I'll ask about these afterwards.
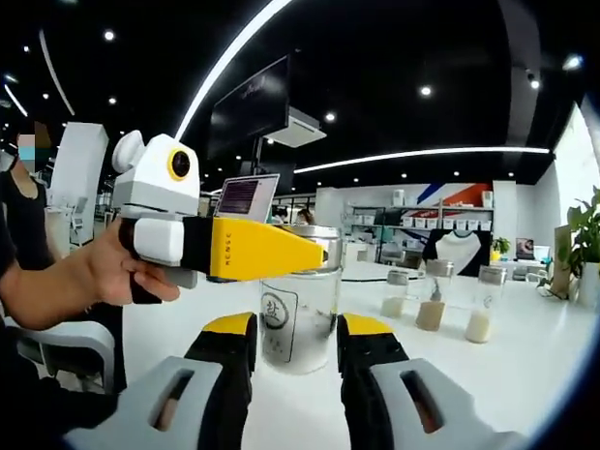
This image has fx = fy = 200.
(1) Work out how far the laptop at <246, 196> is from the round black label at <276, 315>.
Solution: ~79.0 cm
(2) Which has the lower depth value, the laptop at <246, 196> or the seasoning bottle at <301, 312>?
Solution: The seasoning bottle
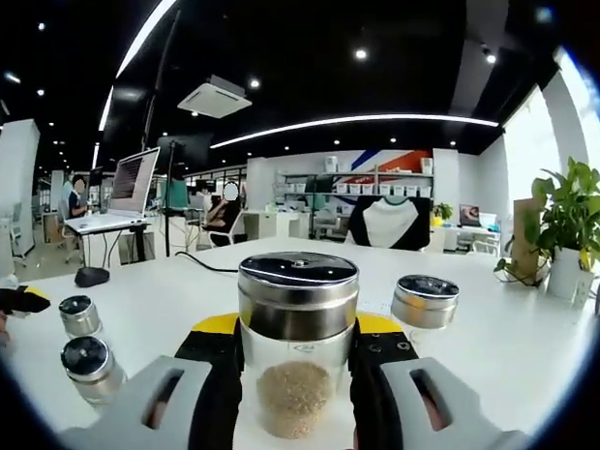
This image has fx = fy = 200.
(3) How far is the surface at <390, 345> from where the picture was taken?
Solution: ~6.6 cm
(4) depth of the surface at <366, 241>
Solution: ~101.0 cm
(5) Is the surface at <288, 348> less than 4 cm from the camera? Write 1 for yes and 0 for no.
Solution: 0
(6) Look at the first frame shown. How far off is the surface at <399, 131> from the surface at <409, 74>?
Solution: ~152.7 cm
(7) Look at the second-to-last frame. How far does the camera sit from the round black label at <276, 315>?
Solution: ~9.6 cm
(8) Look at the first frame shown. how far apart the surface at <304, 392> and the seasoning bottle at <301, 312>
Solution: ~11.9 cm
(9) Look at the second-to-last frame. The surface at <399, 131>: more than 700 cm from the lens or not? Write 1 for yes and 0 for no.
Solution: 0
